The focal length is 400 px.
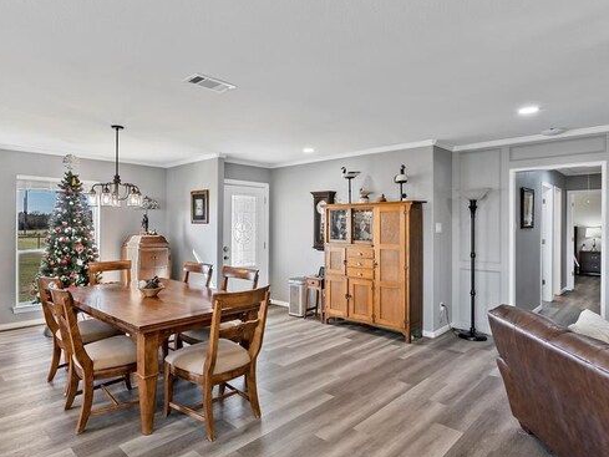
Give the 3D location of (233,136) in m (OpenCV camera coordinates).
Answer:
(-0.83, -1.07, 4.58)

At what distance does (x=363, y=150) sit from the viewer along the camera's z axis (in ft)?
18.3

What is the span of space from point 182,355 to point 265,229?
165 inches

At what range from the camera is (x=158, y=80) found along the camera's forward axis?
2756 mm

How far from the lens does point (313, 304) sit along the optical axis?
626cm

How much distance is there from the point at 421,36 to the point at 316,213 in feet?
13.7

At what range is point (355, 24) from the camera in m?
2.07

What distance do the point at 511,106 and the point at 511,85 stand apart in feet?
2.01

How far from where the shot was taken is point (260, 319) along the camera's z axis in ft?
9.36

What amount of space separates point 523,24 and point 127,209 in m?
5.64

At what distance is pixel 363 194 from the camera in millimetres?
5527

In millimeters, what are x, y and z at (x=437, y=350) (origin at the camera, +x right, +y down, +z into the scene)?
(1478, 1371, 4639)

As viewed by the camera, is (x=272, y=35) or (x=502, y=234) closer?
(x=272, y=35)

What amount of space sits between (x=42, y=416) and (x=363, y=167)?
15.2 feet

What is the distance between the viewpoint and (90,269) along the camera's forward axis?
4088mm

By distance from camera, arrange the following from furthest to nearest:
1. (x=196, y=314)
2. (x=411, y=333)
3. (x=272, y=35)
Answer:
(x=411, y=333)
(x=196, y=314)
(x=272, y=35)

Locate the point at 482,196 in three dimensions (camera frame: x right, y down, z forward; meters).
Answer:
(2.15, -0.39, 5.07)

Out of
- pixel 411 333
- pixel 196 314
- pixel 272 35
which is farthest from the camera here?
pixel 411 333

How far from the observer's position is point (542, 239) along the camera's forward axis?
6.94 metres

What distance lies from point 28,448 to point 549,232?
7.97m

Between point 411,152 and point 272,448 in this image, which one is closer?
point 272,448

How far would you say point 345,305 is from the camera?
5.46m

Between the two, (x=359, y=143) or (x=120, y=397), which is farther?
(x=359, y=143)
